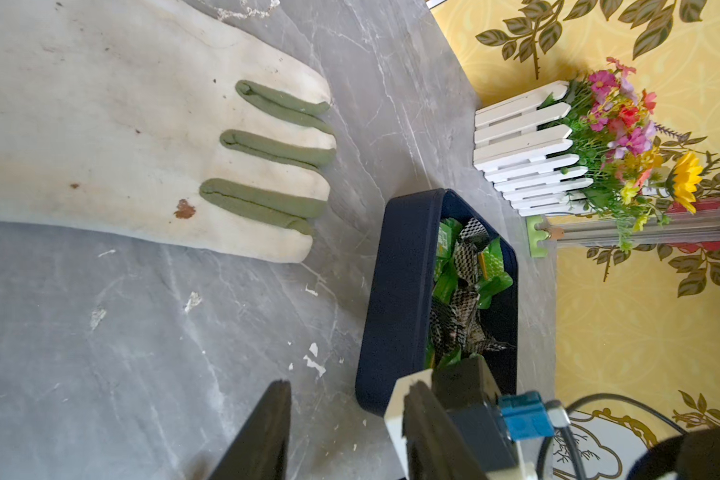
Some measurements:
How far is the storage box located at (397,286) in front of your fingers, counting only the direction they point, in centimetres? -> 15.3 centimeters
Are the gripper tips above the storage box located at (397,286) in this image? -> no
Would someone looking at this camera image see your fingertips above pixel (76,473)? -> yes
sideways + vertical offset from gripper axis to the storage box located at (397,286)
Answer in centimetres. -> right by 4.6 centimeters, down by 8.1 centimeters
